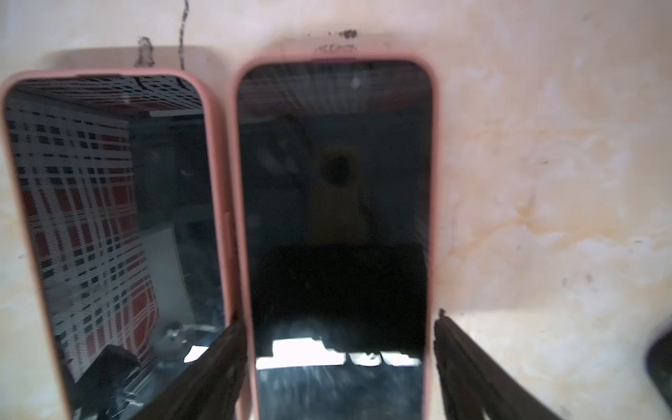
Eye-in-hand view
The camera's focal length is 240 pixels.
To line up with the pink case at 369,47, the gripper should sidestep right.
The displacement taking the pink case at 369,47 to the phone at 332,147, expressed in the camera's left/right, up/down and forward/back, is 14 mm to the left, 39 mm down and 6 mm back.
